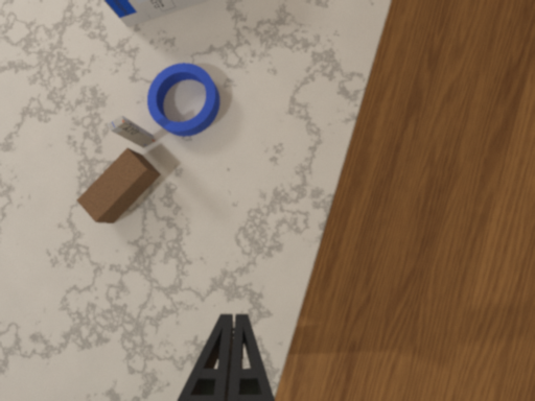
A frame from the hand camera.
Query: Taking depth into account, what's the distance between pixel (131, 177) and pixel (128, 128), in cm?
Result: About 6.5 centimeters
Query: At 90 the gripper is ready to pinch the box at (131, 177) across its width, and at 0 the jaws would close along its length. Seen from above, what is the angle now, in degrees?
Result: About 45°
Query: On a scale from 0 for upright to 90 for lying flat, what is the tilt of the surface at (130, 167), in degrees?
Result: About 90°
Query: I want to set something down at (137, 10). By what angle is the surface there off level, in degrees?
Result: About 90°
